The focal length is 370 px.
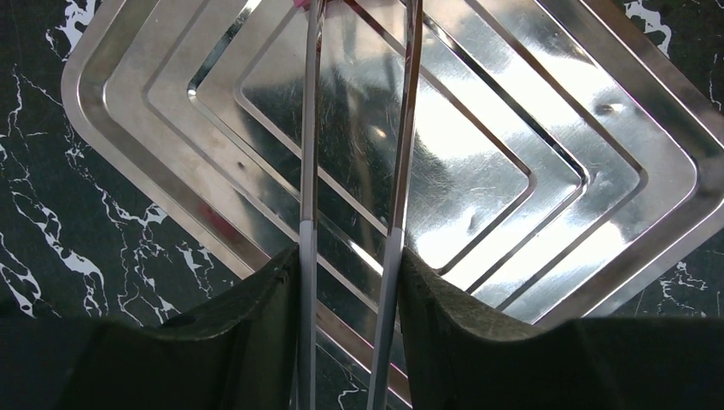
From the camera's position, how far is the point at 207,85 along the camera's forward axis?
0.229 meters

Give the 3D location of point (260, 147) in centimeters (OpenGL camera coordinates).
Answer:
(-6.0, 3.9, -23.3)

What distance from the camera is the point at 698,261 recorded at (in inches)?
8.67

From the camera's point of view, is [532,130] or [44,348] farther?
[532,130]

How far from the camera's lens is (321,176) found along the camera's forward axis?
0.765ft

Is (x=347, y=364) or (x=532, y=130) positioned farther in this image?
(x=347, y=364)

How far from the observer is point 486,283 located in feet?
0.776

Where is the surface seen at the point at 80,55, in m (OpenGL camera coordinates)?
(-0.168, 0.094, -0.223)

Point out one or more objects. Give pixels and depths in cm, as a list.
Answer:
- silver tray (563, 179): 21.8 cm

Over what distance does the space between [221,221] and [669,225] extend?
27.5 cm

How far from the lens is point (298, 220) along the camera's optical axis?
24.1 cm

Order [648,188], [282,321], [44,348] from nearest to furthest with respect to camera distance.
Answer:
[44,348], [282,321], [648,188]

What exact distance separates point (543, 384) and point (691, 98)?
0.797ft

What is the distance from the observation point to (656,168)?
21.0 centimetres

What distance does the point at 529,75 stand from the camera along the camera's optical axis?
8.17 inches

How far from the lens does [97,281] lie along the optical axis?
0.884ft

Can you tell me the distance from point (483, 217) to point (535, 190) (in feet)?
0.112

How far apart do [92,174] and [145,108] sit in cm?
6.3
